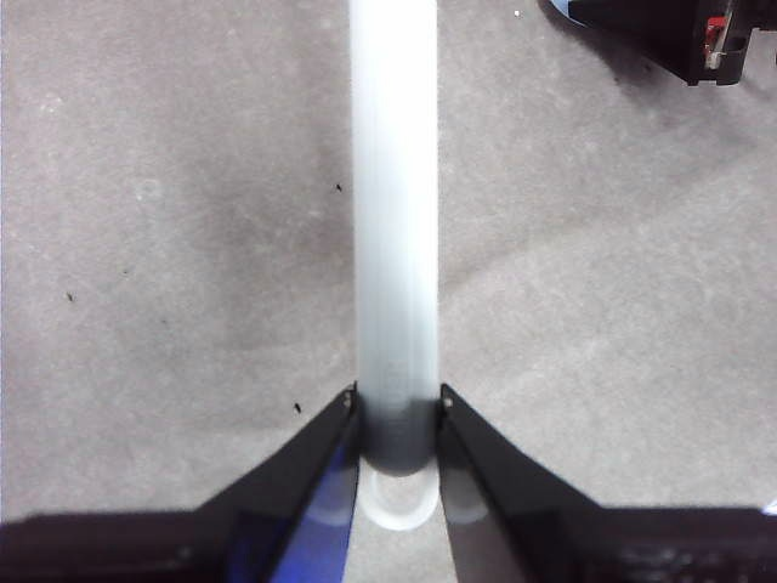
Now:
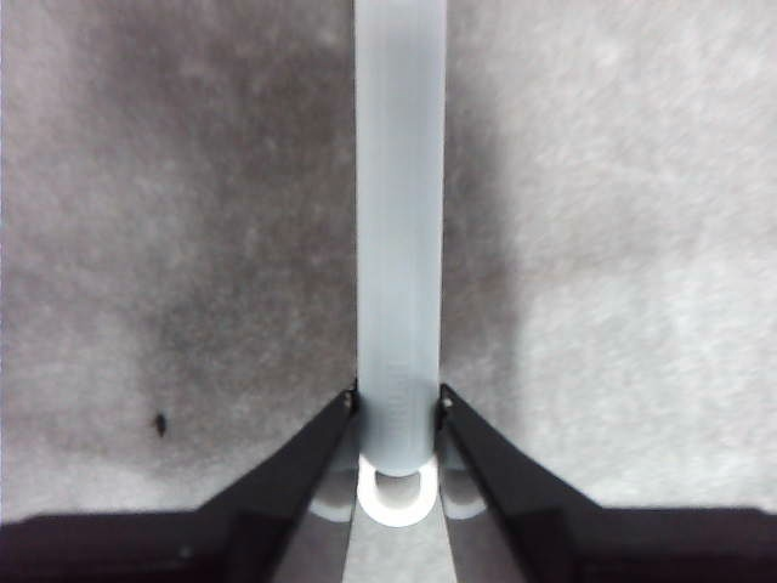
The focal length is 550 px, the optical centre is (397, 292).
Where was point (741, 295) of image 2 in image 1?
[564, 258]
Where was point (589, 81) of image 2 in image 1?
[444, 185]
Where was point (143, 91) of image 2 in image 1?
[243, 266]
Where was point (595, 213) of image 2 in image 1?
[470, 245]
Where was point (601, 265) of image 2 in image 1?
[482, 269]
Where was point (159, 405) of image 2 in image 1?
[294, 399]
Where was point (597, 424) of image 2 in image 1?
[509, 346]
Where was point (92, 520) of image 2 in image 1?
on the gripper
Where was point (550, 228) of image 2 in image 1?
[450, 260]
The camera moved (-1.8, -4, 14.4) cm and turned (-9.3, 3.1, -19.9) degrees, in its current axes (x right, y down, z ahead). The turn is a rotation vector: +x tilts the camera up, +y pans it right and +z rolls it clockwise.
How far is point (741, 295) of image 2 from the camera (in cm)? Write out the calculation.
Same point in image 1: (564, 258)
Lens distortion: small
Corrected for the turn = (564, 258) rotated by (9.3, -3.1, 19.9) degrees = (552, 224)
Shift in x = 552 - 741 = -189 px
Pixels from centre = 552 - 397 = 155 px
Depth = (focal length · move right - pixels from centre · move ahead) / shift = (550 · (-1.8) - 155 · 14.4) / (-189) = (-990 - 2232) / (-189) = -3222 / (-189) = 17.0 cm
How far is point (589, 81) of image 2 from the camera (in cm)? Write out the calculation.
Same point in image 1: (444, 185)
Lens distortion: small
Corrected for the turn = (444, 185) rotated by (9.3, -3.1, 19.9) degrees = (467, 110)
Shift in x = 467 - 589 = -122 px
Pixels from centre = 467 - 397 = 70 px
Depth = (focal length · move right - pixels from centre · move ahead) / shift = (550 · (-1.8) - 70 · 14.4) / (-122) = (-990 - 1008) / (-122) = -1998 / (-122) = 16.4 cm
